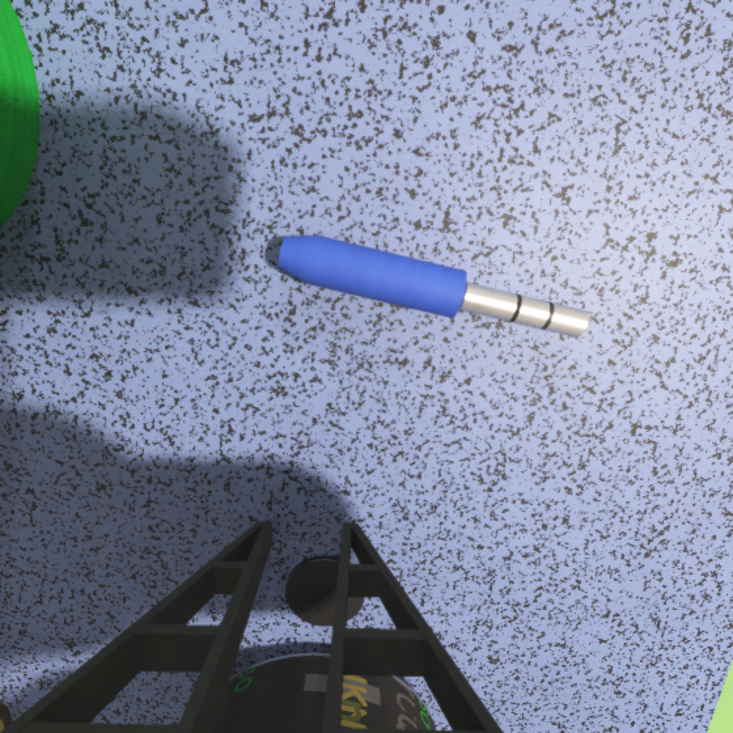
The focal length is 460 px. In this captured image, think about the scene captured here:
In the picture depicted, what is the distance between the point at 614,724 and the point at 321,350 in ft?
0.484

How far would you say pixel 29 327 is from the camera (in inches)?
4.38

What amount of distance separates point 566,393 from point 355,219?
0.220 feet

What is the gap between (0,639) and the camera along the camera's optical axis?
13.5cm

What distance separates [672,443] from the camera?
118 mm

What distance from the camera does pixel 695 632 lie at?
133 mm

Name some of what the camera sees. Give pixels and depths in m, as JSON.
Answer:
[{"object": "plug", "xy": [416, 284], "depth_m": 0.097}, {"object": "coin", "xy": [317, 590], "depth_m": 0.128}]

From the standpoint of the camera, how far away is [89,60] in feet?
0.317

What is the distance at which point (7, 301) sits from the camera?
11.0 cm

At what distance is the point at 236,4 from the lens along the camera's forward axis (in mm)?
94

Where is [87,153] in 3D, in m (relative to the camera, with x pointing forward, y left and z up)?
(0.101, 0.062, 0.047)

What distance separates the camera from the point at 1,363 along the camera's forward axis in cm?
11.3

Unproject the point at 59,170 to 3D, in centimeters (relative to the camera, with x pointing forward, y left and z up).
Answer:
(10.2, 6.8, 4.4)
